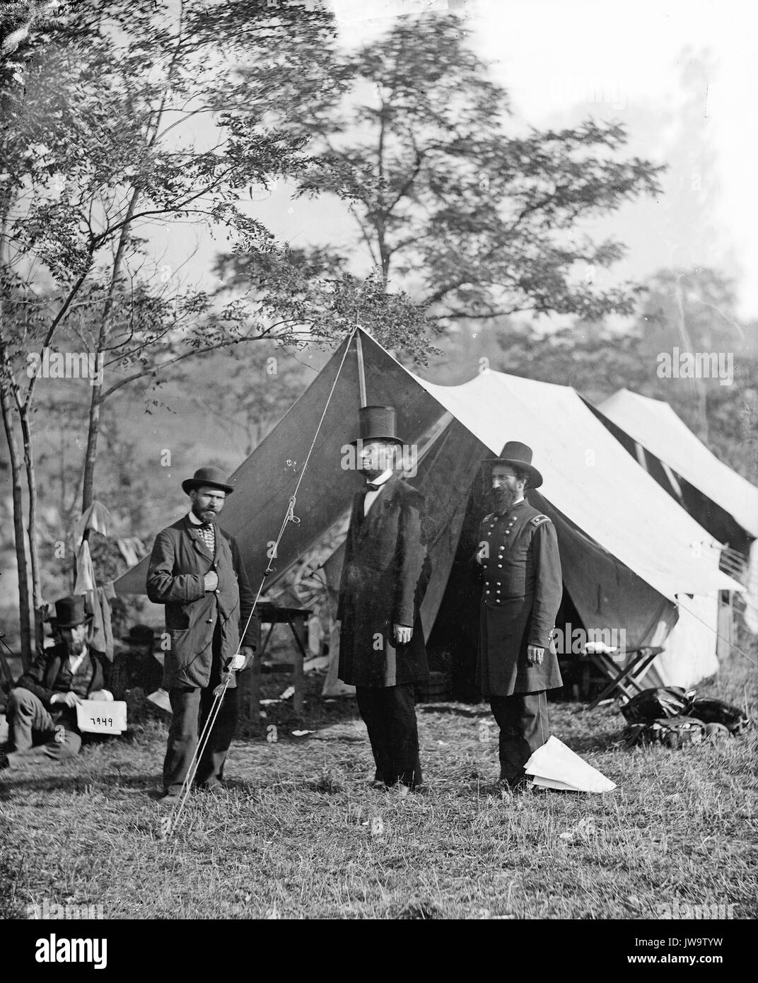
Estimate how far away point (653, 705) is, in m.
5.516
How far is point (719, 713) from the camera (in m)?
5.434
